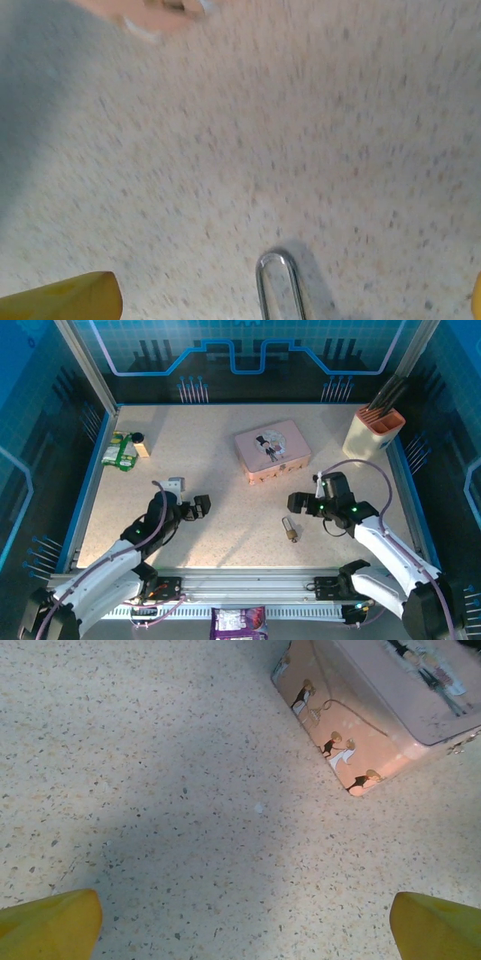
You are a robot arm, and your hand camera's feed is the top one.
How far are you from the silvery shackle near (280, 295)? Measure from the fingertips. 0.108 m, roughly.
